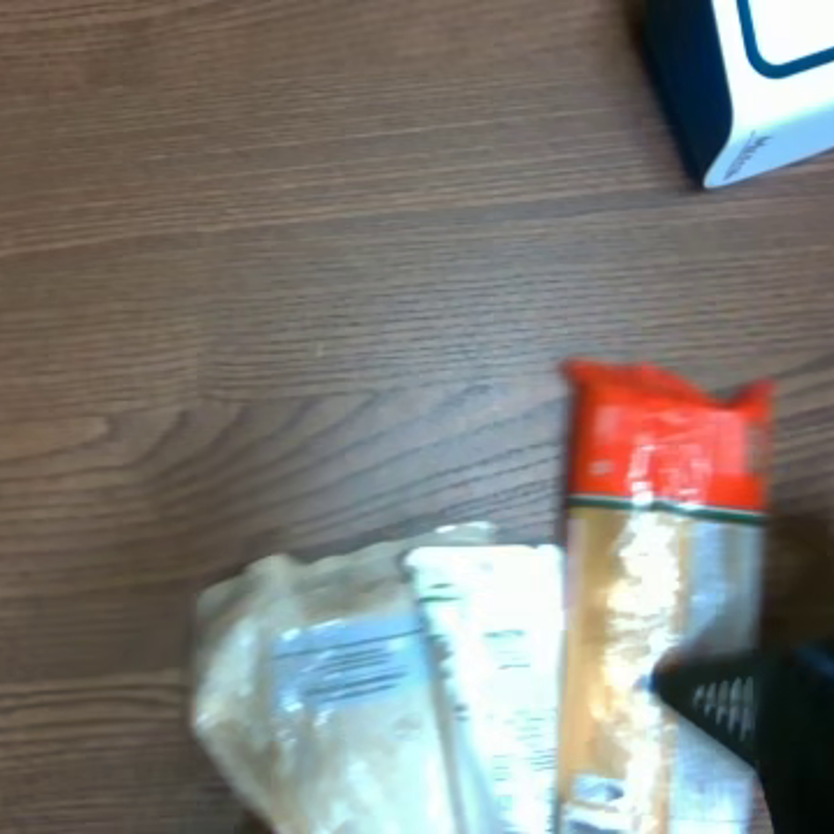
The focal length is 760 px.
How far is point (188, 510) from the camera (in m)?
0.361
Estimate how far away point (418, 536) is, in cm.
36.1
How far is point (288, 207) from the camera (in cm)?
38.0
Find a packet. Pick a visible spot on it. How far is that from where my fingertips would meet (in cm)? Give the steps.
Where the fingertips would meet: pixel (341, 686), depth ≈ 9.5 cm
Packet: pixel (666, 471), depth ≈ 34.2 cm
Ahead = object depth − fingertip depth = 34.2 − 9.5 = 24.7 cm
Right of the fingertips ≈ 14.5 cm
Down from the fingertips ≈ -1.0 cm
Total distance = √(ahead² + right² + down²) = √(24.7² + 14.5² + (-1.0)²) = 28.7 cm
